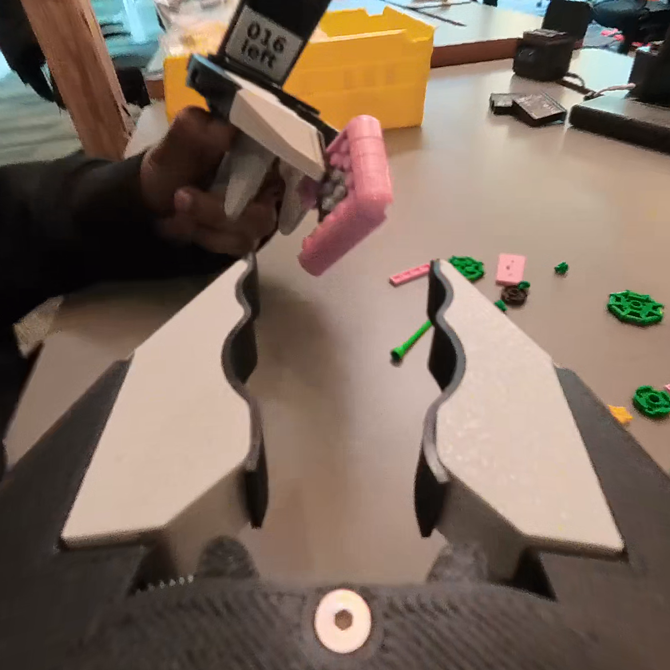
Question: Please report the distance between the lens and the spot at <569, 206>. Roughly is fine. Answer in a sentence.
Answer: I'd estimate 36cm.

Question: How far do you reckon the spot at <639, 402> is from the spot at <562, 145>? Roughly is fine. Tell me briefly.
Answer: ~34cm

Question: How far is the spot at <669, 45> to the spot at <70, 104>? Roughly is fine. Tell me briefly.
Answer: 188cm

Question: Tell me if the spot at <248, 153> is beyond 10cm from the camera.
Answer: Yep

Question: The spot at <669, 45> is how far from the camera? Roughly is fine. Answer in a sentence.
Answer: That's 48cm.

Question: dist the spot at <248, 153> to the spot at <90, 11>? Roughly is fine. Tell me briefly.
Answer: About 193cm, straight-line.

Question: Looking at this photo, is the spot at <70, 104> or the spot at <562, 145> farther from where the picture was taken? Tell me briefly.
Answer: the spot at <70, 104>

